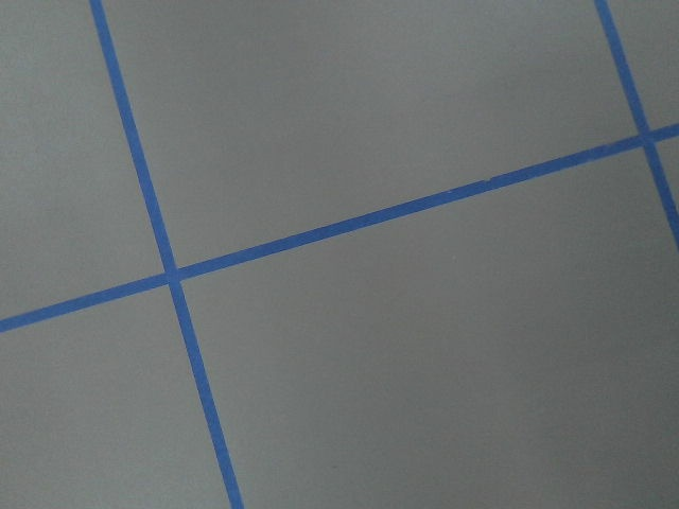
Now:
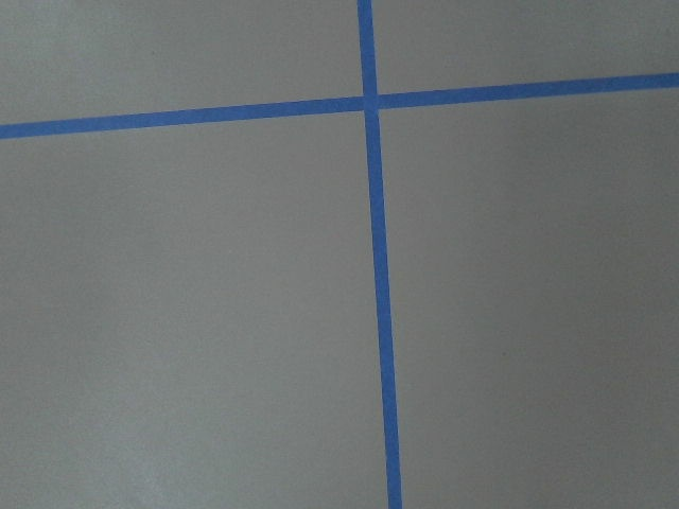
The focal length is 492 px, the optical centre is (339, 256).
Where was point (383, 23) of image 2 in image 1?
[170, 207]
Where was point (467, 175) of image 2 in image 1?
[271, 321]
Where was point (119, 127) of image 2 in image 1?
out of view
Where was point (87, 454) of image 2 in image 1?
out of view
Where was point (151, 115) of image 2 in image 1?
out of view
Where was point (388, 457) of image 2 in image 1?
out of view
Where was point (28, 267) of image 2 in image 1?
out of view
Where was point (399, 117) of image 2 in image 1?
[201, 283]
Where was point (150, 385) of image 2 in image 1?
out of view
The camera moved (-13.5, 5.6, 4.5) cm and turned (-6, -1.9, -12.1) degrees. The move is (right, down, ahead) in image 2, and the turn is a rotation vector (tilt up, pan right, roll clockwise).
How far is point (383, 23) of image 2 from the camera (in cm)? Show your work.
Match in image 1: (170, 207)
Lens distortion: small
Without the rotation = (170, 207) rotated by (6, 1.9, 12.1) degrees = (204, 122)
Parallax in x = 204 - 383 = -179 px
Pixels from centre = 204 - 339 = -135 px
Depth = (focal length * move right - pixels from centre * move ahead) / parallax = (492 * (-13.5) - (-135) * 4.5) / (-179) = (-6642 - (-607.5)) / (-179) = -6034.5 / (-179) = 33.7 cm
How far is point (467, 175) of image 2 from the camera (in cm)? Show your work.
Match in image 1: (271, 321)
Lens distortion: small
Without the rotation = (271, 321) rotated by (6, 1.9, 12.1) degrees = (281, 256)
Parallax in x = 281 - 467 = -186 px
Pixels from centre = 281 - 339 = -58 px
Depth = (focal length * move right - pixels from centre * move ahead) / parallax = (492 * (-13.5) - (-58) * 4.5) / (-186) = (-6642 - (-261)) / (-186) = -6381 / (-186) = 34.3 cm
